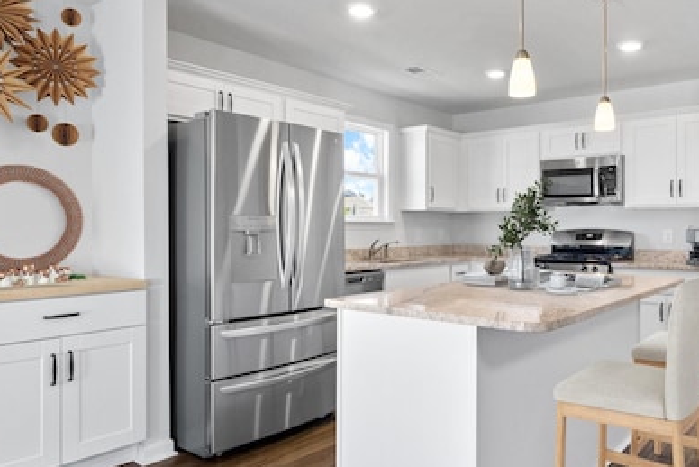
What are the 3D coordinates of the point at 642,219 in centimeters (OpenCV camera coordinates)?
(271, -13, 503)

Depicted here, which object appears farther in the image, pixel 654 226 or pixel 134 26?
pixel 654 226

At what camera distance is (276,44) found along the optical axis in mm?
4155

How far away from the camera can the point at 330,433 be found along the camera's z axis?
11.7 feet

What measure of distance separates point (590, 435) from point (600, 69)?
3.05m

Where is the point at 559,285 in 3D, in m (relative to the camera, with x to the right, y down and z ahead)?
(0.92, 0.23, 2.43)

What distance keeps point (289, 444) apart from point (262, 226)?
4.17 feet

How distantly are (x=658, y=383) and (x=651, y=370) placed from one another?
0.14 m

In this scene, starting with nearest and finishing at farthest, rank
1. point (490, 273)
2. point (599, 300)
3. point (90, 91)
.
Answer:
1. point (599, 300)
2. point (490, 273)
3. point (90, 91)

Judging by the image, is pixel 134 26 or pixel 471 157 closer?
pixel 134 26

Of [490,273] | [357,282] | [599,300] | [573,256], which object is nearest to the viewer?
[599,300]

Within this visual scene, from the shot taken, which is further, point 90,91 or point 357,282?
point 357,282

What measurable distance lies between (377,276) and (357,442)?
2.23 m

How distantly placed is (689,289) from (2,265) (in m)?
3.27

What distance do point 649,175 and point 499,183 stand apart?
4.88 ft

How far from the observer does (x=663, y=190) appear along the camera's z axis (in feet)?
15.2

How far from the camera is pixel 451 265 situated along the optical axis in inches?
213

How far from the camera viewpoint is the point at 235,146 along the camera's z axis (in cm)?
326

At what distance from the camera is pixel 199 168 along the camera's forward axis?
10.7 ft

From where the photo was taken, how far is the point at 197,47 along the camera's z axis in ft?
13.5

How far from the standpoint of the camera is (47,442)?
2.88 m

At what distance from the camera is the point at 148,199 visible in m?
3.26

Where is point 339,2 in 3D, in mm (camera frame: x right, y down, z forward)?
(-45, -1329, 3363)
